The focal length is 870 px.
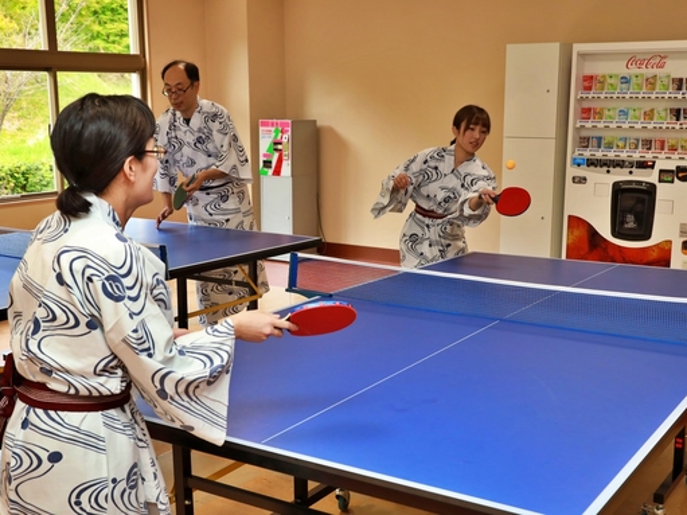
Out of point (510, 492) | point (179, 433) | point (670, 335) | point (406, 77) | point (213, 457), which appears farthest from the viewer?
point (406, 77)

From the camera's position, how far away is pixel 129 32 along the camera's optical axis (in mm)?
8210

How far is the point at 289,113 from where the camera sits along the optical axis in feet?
29.5

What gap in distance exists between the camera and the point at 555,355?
2594mm

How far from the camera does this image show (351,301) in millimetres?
3262

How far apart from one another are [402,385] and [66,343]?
36.1 inches

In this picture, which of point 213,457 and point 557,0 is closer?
point 213,457

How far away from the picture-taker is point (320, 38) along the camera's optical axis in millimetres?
8607

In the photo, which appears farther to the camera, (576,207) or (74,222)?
(576,207)

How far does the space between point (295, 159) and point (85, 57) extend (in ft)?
6.86

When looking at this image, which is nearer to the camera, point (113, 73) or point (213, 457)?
point (213, 457)

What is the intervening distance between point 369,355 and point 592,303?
100 centimetres

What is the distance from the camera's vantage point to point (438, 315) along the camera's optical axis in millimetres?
3088

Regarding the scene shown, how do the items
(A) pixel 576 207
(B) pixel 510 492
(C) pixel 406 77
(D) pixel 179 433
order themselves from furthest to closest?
1. (C) pixel 406 77
2. (A) pixel 576 207
3. (D) pixel 179 433
4. (B) pixel 510 492

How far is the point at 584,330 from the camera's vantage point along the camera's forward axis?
2863 millimetres

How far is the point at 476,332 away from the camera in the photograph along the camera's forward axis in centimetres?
285

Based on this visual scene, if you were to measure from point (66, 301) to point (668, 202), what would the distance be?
542 centimetres

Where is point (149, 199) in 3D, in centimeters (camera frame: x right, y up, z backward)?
(-42, 13, -192)

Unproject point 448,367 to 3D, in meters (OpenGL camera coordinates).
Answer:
(0.30, -0.31, -2.46)

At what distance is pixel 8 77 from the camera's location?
7.27m

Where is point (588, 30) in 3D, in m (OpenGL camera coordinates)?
(1.97, 1.83, -6.99)

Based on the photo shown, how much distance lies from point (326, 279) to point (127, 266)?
1.95m

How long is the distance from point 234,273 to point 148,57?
12.7ft
